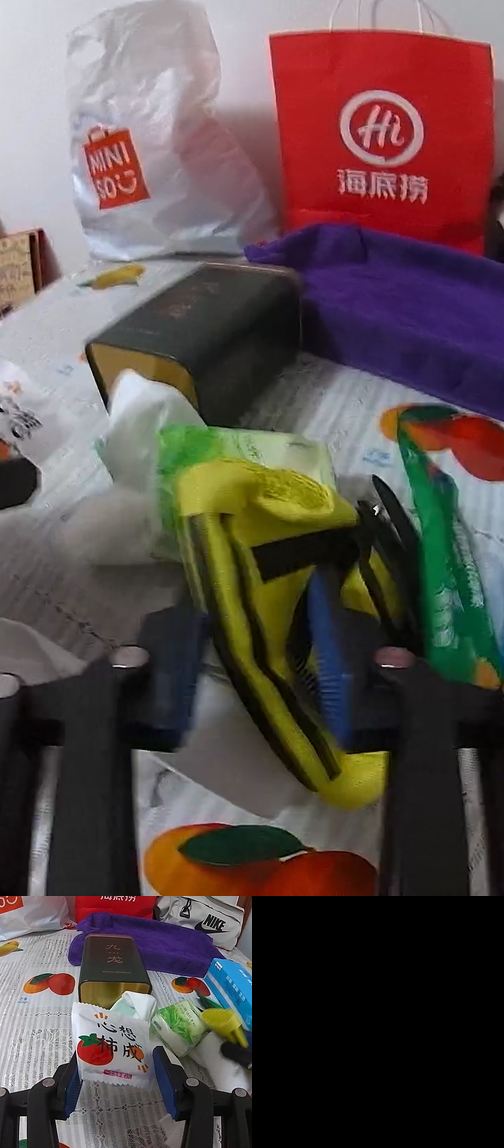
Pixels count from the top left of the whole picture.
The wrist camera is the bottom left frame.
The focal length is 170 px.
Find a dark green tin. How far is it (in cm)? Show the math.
Location: (111, 967)
Opposite edges: (80, 969), (148, 975)
Apparent size = √((148 - 80)² + (975 - 969)²) = 68 px
Physical size ≈ 7.7 cm
Distance = focal length × physical size / apparent size = 170 × 7.7 / 68 = 19.2 cm
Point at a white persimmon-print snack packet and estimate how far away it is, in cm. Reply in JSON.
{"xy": [113, 1045], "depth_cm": 10.5}
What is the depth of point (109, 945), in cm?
22.4
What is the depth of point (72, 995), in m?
0.236
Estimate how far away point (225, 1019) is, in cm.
13.9
